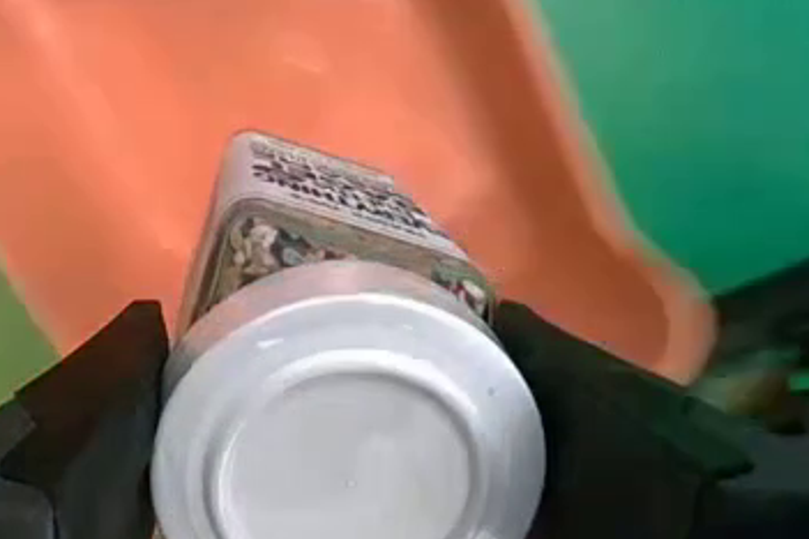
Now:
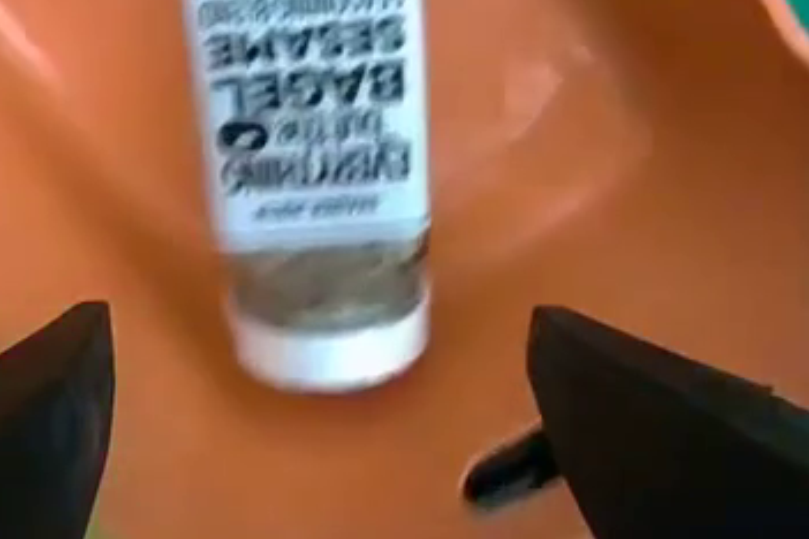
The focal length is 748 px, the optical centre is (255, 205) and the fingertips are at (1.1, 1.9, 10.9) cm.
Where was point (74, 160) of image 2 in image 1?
[140, 225]
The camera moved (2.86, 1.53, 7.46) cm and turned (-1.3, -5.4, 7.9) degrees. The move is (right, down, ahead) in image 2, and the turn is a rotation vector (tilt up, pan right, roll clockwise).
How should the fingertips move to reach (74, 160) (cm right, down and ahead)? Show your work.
Same point in image 1: (140, 225)
Lens distortion: small
With the camera's turn undone = (140, 225) rotated by (1.3, 5.4, -7.9) degrees = (214, 219)
Disparity in x = 214 − 74 = 140 px
Pixels from centre = 214 − 255 = -41 px
Depth = (focal length × move right − pixels from centre × move ahead) ÷ disparity = (748 × 2.86 − (-41) × 7.46) ÷ 140 = (2139.28 − (-305.86)) ÷ 140 = 2445.14 ÷ 140 = 17.5 cm
Right of the camera = (x − centre x) × depth ÷ focal length = (74 − 255) × 17.5 ÷ 748 = -4.2 cm
Down from the camera = (y − centre y) × depth ÷ focal length = (160 − 205) × 17.5 ÷ 748 = -1.1 cm
From the fingertips = (right, down, depth) − fingertips = (-4.2, -1.1, 17.5) − (1.1, 1.9, 10.9) = (-5.3, -3.0, 6.6) cm
Is that point where the fingertips would close? no
